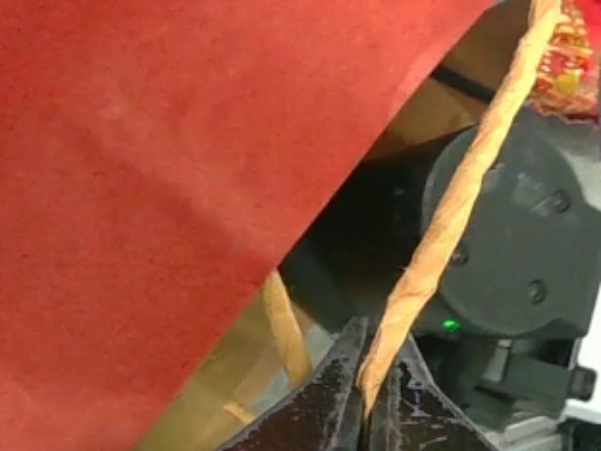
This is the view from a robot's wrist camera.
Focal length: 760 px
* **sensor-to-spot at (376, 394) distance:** 104 mm
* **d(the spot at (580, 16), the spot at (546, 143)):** 318 mm
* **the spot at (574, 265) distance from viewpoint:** 201 mm
